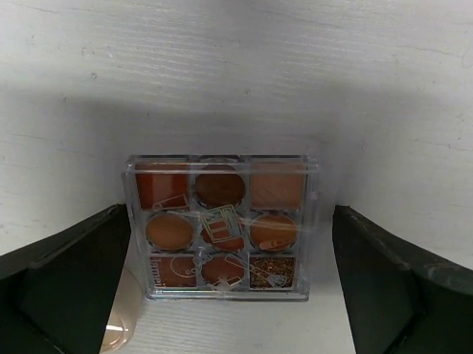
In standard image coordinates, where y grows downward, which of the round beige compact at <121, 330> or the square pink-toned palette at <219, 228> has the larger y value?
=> The round beige compact.
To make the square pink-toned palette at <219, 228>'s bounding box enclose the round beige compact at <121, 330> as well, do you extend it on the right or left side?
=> Left.
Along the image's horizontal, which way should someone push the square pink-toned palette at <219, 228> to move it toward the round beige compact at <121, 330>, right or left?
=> Left.
